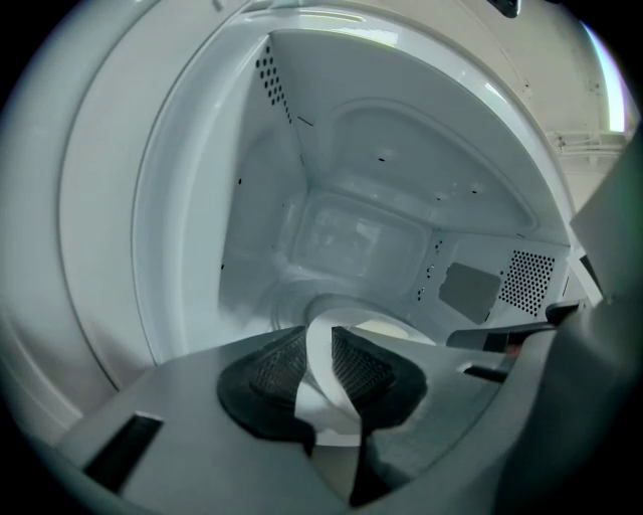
[request] The point at (441,329) is less than 10 centimeters from camera, true?
[reply] no
[request] From where the camera stands, is the point at (344,160) or the point at (364,149) closer?
[reply] point at (364,149)
[request] Relative to the camera, is the point at (360,262) nearer than the point at (333,178)?
[reply] no
[request] Estimate the camera's range to the point at (388,227). (in cm) Number only.
[reply] 29.6
[request] Tell me if the point at (377,203) is beyond 60 centimeters from the camera.
[reply] no
